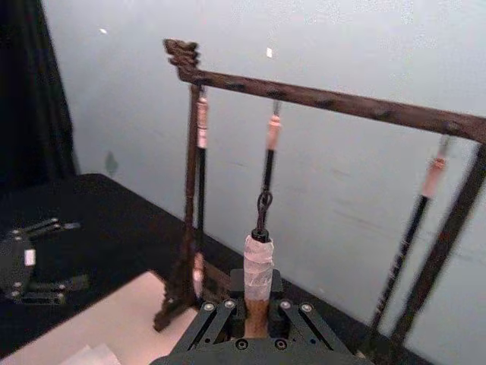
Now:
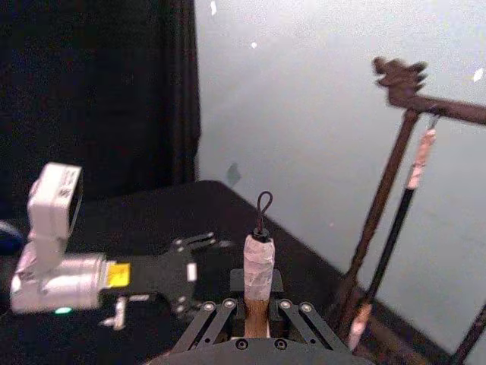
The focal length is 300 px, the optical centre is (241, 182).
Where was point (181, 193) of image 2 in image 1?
[54, 190]
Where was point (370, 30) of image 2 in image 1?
[194, 16]
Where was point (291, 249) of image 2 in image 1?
[167, 225]
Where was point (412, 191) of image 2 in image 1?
[204, 150]
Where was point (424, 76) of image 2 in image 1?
[196, 54]
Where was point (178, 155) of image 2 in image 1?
[50, 151]
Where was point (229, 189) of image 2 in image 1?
[110, 180]
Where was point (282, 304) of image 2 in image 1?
on the gripper
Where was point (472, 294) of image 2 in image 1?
[297, 231]
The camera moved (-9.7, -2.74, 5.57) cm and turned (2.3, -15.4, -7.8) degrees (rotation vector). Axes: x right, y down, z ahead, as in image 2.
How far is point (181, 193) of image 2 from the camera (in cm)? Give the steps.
Same point in image 1: (54, 190)
Lens distortion: small
Corrected for the turn = (54, 190) rotated by (-2.3, 15.4, 7.8) degrees = (151, 183)
Parallax in x = 151 - 181 = -30 px
Pixels from centre = 151 - 241 = -90 px
Depth = (focal length * move right - pixels from centre * move ahead) / parallax = (300 * (-9.7) - (-90) * 5.57) / (-30) = (-2910 - (-501.3)) / (-30) = -2408.7 / (-30) = 80.3 cm
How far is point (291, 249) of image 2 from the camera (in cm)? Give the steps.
Same point in image 1: (167, 225)
Lens distortion: small
Corrected for the turn = (167, 225) rotated by (-2.3, 15.4, 7.8) degrees = (243, 231)
Parallax in x = 243 - 291 = -48 px
Pixels from centre = 243 - 241 = 2 px
Depth = (focal length * move right - pixels from centre * move ahead) / parallax = (300 * (-9.7) - 2 * 5.57) / (-48) = (-2910 - 11.14) / (-48) = -2921.14 / (-48) = 60.9 cm
